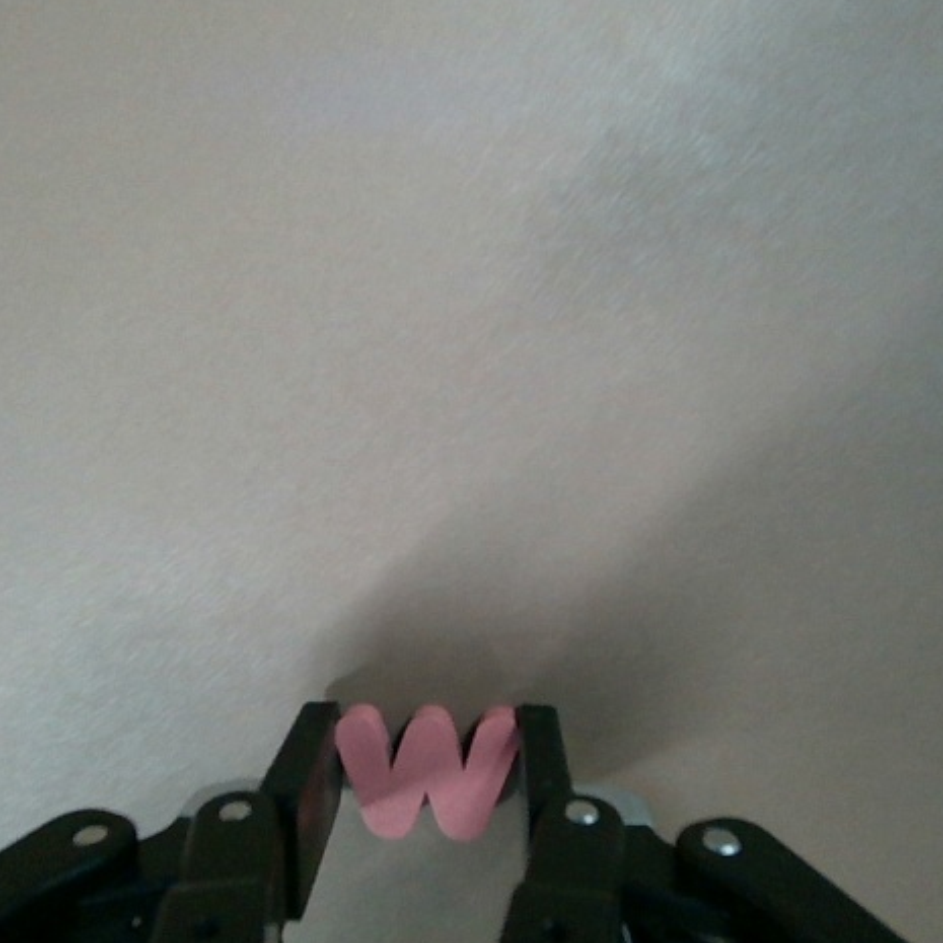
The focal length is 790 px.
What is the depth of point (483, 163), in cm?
15.3
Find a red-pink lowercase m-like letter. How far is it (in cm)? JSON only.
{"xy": [426, 769], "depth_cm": 14.9}
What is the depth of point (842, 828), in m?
0.15
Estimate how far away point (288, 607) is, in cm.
15.8
